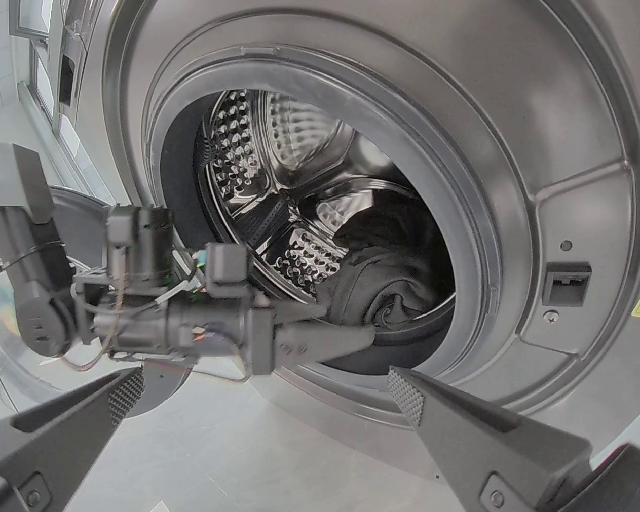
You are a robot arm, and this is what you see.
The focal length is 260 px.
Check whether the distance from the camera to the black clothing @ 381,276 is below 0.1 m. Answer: nope
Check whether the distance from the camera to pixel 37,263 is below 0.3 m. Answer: yep
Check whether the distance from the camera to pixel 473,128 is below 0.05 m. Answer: nope
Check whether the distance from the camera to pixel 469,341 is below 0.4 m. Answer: yep
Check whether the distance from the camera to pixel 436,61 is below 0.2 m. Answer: yep
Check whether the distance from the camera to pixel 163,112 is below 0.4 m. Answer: yep
